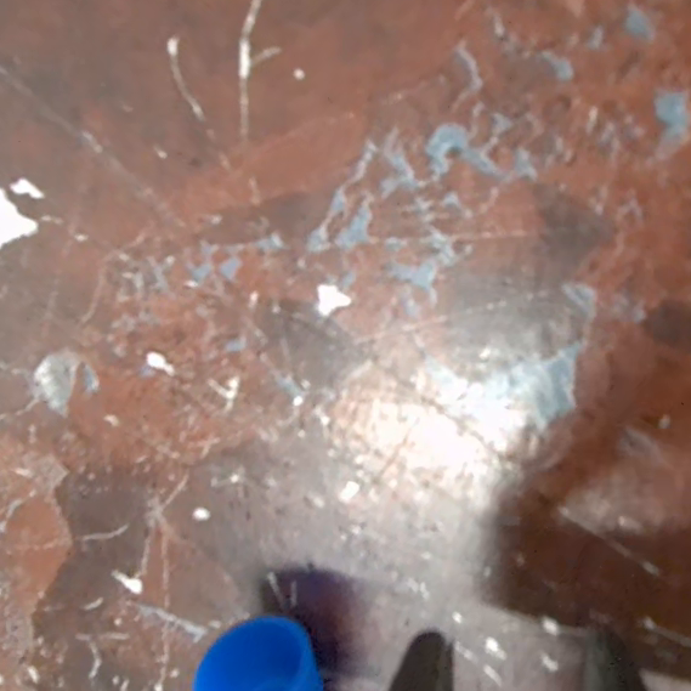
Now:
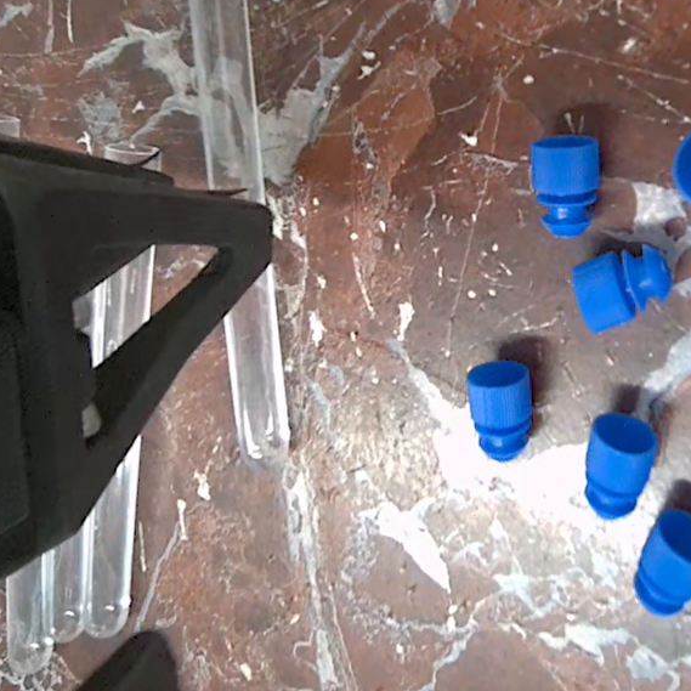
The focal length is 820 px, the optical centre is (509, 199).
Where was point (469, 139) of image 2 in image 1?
[129, 582]
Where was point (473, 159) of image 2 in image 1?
[140, 611]
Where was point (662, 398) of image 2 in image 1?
out of view
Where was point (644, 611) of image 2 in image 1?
out of view
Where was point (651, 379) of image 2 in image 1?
out of view
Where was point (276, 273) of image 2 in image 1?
out of view
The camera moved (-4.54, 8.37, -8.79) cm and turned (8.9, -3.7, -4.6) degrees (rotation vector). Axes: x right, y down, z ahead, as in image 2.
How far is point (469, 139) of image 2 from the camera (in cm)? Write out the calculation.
In image 1: (129, 582)
Lens distortion: small, but non-square pixels can throw off triangulation
Depth ≈ 20.8 cm
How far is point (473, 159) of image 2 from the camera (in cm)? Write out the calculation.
In image 1: (140, 611)
Lens distortion: small, but non-square pixels can throw off triangulation
Depth ≈ 20.8 cm
